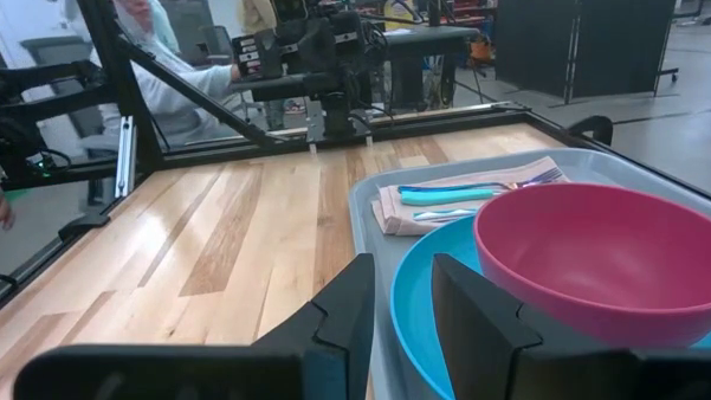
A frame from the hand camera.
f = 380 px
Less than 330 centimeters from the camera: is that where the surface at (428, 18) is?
yes
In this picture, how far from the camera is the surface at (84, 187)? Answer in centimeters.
71.8
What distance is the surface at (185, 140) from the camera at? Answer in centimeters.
80.7
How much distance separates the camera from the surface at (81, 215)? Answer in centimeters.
59.1
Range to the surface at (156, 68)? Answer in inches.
25.9
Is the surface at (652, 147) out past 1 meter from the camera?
yes
